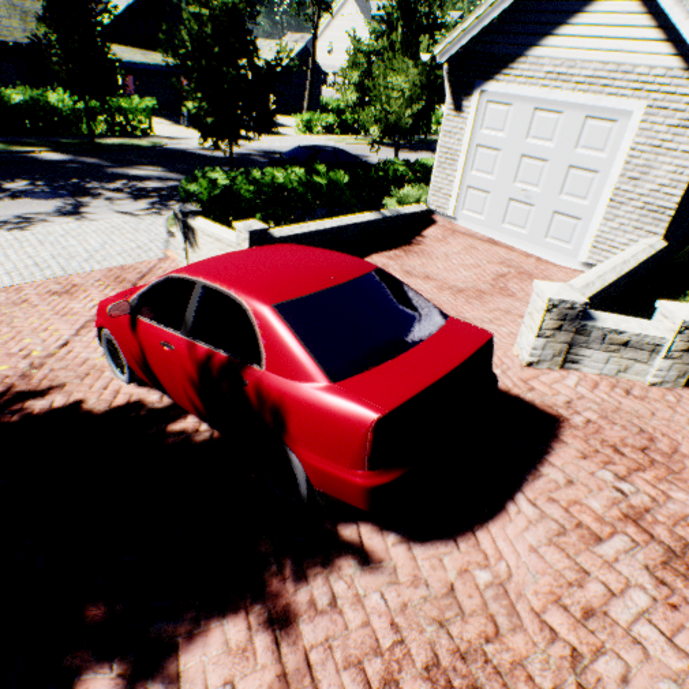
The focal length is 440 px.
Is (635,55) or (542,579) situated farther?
(635,55)

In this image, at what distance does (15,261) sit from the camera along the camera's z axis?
9597mm

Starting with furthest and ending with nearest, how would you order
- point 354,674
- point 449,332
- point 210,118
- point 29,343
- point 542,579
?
1. point 210,118
2. point 29,343
3. point 449,332
4. point 542,579
5. point 354,674

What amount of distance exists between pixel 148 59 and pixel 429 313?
3227 centimetres

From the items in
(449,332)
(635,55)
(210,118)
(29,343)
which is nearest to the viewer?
(449,332)

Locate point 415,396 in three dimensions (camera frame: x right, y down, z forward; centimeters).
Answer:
(46, 33, 280)

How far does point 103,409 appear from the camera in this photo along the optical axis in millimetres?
4833

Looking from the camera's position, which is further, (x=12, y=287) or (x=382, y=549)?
(x=12, y=287)

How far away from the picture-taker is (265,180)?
11318mm

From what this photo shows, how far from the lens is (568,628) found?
2.61 m

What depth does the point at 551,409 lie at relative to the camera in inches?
170

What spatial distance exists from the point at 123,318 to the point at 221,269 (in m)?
1.53

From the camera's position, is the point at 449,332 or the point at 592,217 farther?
the point at 592,217

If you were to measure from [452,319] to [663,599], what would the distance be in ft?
7.77

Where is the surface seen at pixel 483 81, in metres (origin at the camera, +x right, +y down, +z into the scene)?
(3.02, -5.71, 9.06)

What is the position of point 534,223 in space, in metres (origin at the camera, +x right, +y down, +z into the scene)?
(4.19, -2.69, 9.31)

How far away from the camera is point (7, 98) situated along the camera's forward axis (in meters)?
19.0

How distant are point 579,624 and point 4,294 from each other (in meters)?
9.95

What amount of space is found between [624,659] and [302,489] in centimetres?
215

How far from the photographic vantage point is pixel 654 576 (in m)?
2.92

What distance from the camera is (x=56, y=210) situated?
12.5m

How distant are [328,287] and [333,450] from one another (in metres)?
1.32

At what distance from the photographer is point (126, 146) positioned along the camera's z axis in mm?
20354
